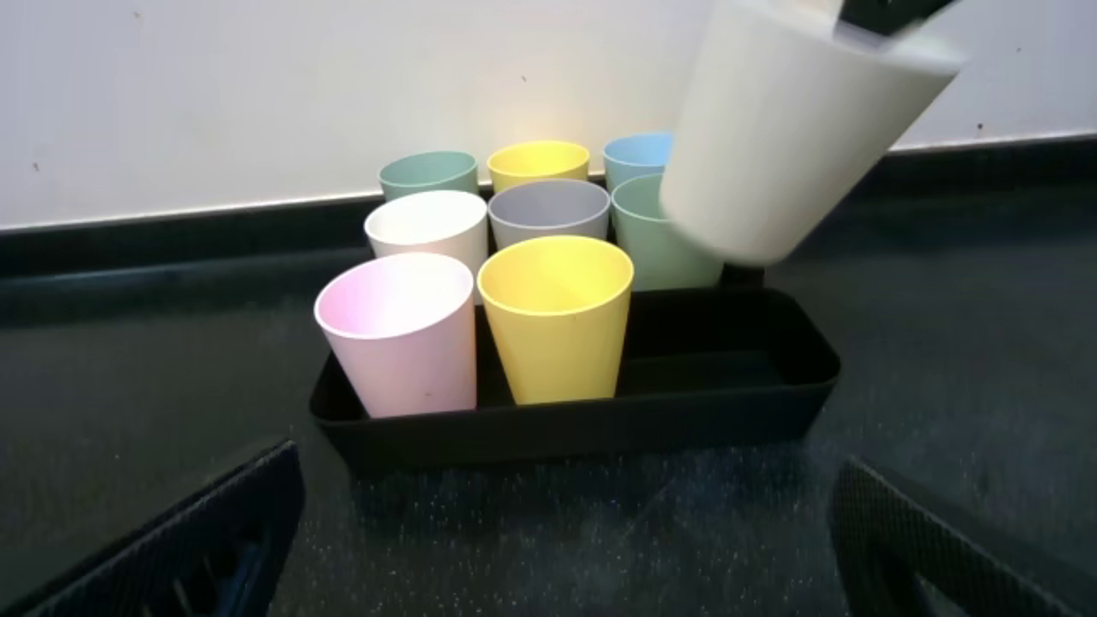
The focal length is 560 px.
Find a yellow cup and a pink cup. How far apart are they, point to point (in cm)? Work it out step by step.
Yellow cup: pixel (554, 281), depth ≈ 29.7 cm
Pink cup: pixel (395, 305), depth ≈ 29.4 cm
Gap across the image ≈ 8.5 cm
Depth gap = 29.7 - 29.4 = 0.3 cm
Straight-line distance = sqrt(gap across the image^2 + depth gap^2) = sqrt(8.5^2 + 0.3^2) = 8.5 cm
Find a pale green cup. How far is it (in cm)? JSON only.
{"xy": [672, 264], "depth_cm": 32.1}
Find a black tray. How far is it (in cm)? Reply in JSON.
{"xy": [729, 365], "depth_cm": 32.8}
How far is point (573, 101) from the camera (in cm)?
45.1
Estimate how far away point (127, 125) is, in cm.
46.6
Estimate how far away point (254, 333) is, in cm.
41.3
